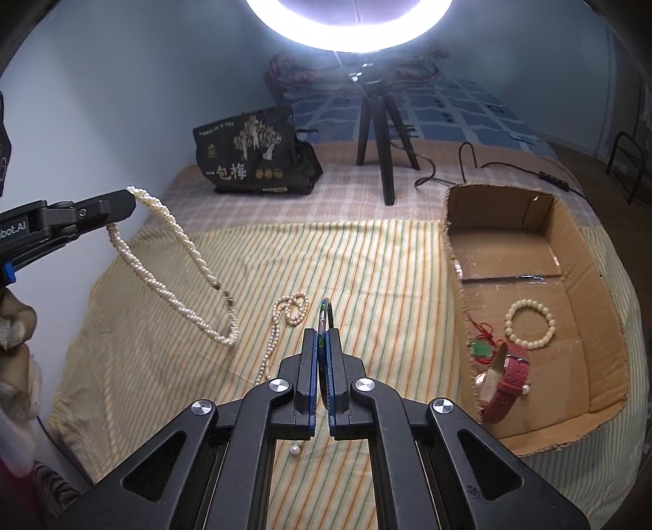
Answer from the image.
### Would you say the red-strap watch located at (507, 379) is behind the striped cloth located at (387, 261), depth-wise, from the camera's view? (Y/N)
N

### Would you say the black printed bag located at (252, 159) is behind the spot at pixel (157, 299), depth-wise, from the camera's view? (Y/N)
Y

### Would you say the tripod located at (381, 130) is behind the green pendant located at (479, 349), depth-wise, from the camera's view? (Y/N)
Y

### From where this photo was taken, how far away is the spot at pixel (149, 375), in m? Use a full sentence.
The spot at pixel (149, 375) lies at roughly 0.246 meters from the camera.

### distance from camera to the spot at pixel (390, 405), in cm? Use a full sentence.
The z-distance from the camera to the spot at pixel (390, 405) is 6.6 centimeters.

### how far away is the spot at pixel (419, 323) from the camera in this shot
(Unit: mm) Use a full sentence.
From the viewpoint of this photo, the spot at pixel (419, 323) is 223 millimeters away.

